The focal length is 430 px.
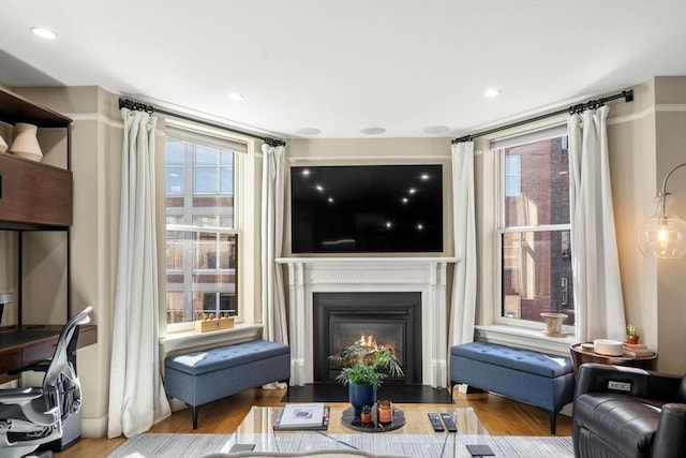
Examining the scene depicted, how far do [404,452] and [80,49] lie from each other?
2.98m

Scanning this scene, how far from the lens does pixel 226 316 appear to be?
4.13 meters

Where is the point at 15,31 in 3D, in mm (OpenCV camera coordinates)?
(-1805, -1087, 2381)

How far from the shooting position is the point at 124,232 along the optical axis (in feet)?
10.8

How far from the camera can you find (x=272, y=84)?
10.3 feet

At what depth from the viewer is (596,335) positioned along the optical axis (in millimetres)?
3279

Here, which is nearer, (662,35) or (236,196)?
(662,35)

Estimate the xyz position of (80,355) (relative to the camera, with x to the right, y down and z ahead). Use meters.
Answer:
(-1.93, 0.93, 3.18)

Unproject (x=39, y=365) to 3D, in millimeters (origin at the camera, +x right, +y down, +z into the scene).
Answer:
(-1813, 812, 2576)

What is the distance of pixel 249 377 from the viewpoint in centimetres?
366

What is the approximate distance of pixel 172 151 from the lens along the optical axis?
3.96 metres

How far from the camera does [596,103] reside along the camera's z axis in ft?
10.9

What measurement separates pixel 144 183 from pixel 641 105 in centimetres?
380

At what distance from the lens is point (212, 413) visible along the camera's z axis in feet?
12.0

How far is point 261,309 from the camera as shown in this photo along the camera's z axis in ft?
14.3

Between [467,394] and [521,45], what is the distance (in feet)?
10.2

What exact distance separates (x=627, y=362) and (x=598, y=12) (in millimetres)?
2150

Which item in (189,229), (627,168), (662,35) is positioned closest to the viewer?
(662,35)

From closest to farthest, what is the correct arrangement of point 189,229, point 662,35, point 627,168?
1. point 662,35
2. point 627,168
3. point 189,229

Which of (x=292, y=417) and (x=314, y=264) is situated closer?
(x=292, y=417)

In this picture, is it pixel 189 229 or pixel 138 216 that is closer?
pixel 138 216

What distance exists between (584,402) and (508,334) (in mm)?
1452

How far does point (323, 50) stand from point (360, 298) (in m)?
2.57
